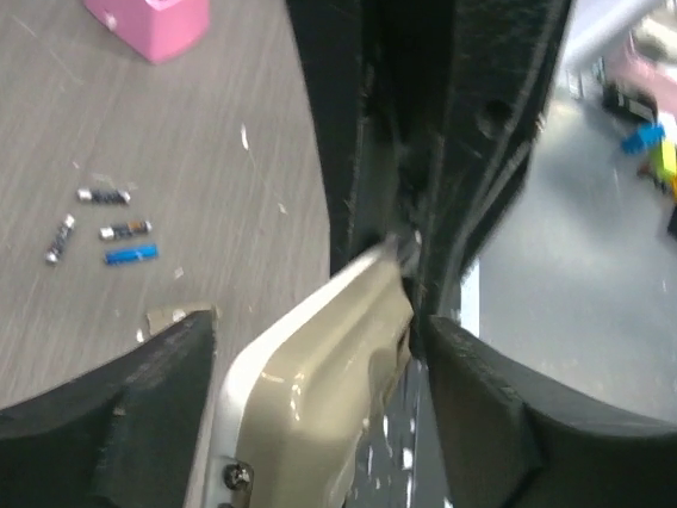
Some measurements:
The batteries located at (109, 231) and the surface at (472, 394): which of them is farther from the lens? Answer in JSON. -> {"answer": "batteries located at (109, 231)"}
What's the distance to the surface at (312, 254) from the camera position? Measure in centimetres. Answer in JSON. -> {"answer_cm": 51.1}
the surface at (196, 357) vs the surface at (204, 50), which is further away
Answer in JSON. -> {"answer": "surface at (204, 50)"}
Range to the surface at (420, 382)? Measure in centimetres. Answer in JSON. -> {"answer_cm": 49.0}
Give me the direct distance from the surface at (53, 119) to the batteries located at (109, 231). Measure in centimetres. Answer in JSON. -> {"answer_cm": 12.8}
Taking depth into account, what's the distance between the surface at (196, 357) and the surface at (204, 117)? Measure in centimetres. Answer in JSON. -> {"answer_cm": 45.0}
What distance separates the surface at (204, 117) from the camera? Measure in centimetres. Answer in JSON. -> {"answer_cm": 53.2}
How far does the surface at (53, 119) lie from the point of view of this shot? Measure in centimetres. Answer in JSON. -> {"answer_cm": 47.1}
